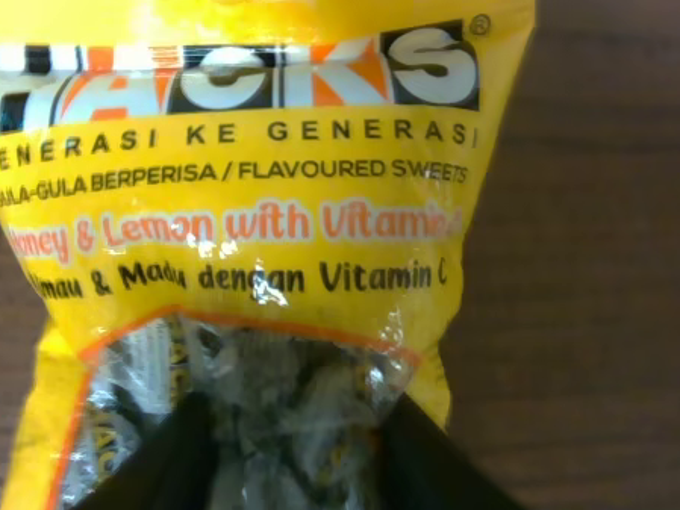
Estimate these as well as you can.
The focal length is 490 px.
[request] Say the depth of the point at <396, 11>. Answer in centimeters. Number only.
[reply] 9.0
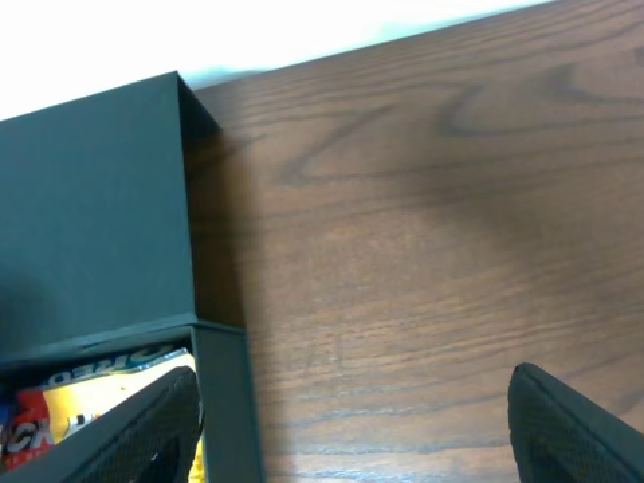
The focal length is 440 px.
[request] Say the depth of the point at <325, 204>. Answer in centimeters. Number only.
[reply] 35.4
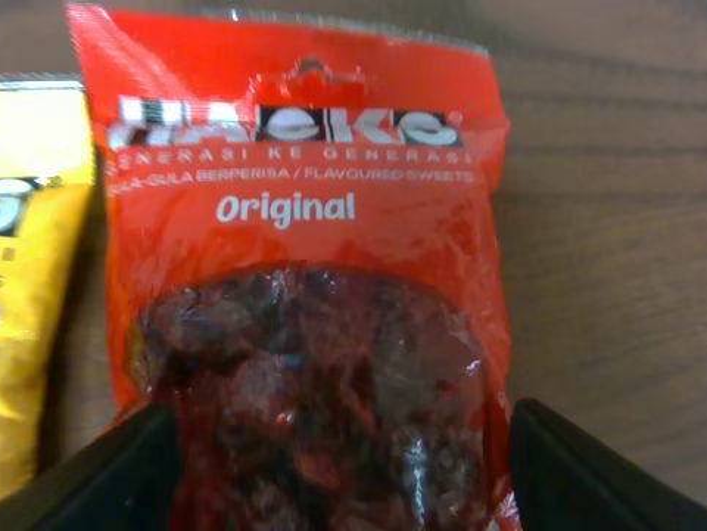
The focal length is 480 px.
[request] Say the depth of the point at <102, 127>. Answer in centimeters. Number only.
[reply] 11.4
